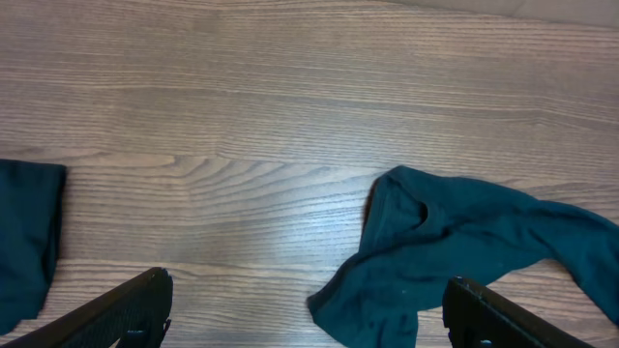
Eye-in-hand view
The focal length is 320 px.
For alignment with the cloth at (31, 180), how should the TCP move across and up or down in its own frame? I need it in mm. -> The sideways and vertical offset from the gripper's axis to the cloth at (31, 180) is 284 millimetres to the left and 72 millimetres down.
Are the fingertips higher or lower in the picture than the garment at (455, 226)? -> In the picture, the fingertips appear lower than the garment at (455, 226).
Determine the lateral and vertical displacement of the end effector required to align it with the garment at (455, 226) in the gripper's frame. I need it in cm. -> Move 18 centimetres to the right and 15 centimetres down.
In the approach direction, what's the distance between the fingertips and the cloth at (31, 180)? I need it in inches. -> Estimated 8 inches.
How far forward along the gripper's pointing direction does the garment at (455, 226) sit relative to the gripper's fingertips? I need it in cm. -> Roughly 24 centimetres ahead of the tips.
